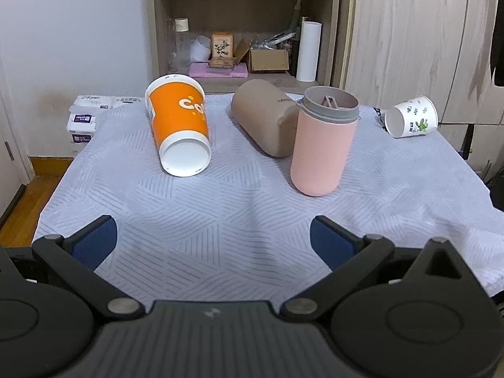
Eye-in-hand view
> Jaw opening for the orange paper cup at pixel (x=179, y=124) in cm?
6.9
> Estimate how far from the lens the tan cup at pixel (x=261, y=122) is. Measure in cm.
36.9
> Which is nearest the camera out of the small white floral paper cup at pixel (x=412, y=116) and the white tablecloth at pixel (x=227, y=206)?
white tablecloth
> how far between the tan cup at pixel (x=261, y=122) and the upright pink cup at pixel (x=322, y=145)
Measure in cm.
10.0
